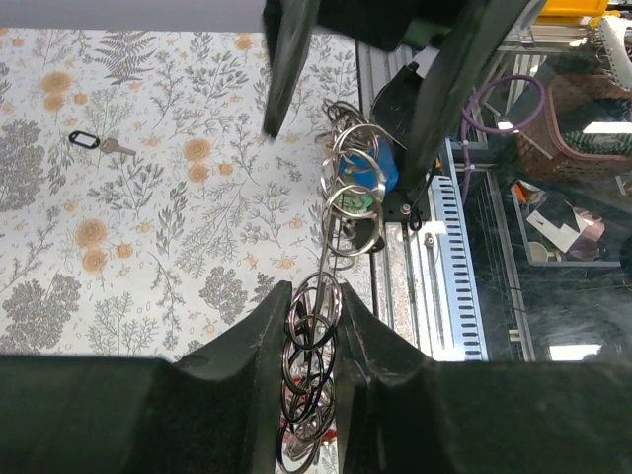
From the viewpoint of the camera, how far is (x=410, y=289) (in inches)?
19.20

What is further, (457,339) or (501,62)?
(501,62)

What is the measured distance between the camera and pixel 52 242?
1.620 feet

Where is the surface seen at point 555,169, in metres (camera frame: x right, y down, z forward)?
(0.356, -0.109, 0.572)

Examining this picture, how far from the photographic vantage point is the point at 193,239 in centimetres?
50.3

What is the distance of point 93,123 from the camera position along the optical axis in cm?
57.0

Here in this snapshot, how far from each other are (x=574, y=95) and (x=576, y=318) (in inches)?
15.08

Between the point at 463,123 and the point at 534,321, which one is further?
the point at 463,123

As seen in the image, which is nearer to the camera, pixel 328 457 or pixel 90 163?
pixel 328 457

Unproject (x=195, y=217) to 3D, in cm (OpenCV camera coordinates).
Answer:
(-16.6, -3.3, 51.6)

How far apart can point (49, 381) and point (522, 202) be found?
610 mm

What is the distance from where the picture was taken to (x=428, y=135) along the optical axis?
0.122 m

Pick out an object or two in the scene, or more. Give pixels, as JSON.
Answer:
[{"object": "keyring", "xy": [326, 258]}]

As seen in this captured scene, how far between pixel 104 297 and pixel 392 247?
1.211ft

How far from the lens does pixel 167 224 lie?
1.674 feet

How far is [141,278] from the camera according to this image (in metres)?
0.479

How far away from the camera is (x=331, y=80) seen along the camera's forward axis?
620 mm

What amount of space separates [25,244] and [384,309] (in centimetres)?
46.9
